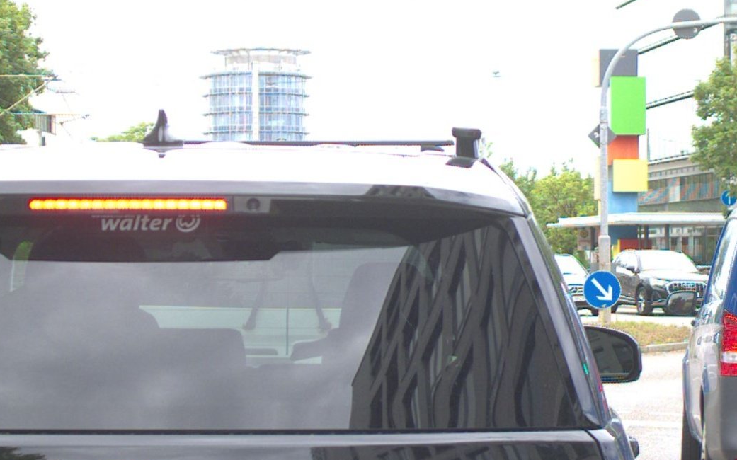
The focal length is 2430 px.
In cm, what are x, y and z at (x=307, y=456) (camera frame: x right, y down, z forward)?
(-9, 34, 371)

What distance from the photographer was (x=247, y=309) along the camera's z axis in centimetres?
377

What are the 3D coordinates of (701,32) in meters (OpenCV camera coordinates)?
(6.39, -3.76, 46.66)

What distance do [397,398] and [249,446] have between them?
308 mm

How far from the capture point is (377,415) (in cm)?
386

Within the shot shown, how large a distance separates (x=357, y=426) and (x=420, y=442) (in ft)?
0.62

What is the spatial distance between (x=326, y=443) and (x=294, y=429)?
0.08 meters

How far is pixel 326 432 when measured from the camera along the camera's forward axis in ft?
12.3

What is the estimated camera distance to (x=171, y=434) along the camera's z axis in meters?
3.79

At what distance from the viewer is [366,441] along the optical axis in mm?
3713

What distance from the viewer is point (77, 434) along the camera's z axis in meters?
3.74

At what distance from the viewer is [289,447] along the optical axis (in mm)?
3744

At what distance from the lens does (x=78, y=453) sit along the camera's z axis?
12.2 feet

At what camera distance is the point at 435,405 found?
3915 millimetres

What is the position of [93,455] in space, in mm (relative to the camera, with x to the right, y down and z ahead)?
(-427, 347, 3759)
